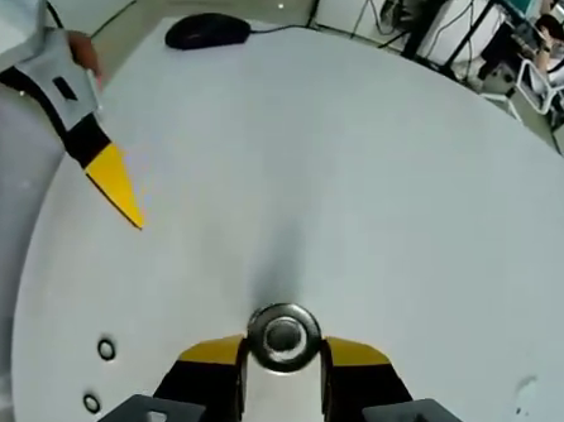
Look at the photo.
The image puts the large washer at pixel (282, 339) at a depth of 122 mm.
Comparing pixel (371, 85) and pixel (202, 282), the more distant object is pixel (371, 85).
Looking at pixel (459, 250) and pixel (443, 132), the one further back is pixel (443, 132).
Between pixel (483, 332) and pixel (191, 20), the object deeper in the scene is pixel (191, 20).
The z-distance from the camera to pixel (449, 263) is 219 mm.
The Euclidean distance from pixel (202, 282) to the large washer at pixel (282, 339) measures 90 mm.
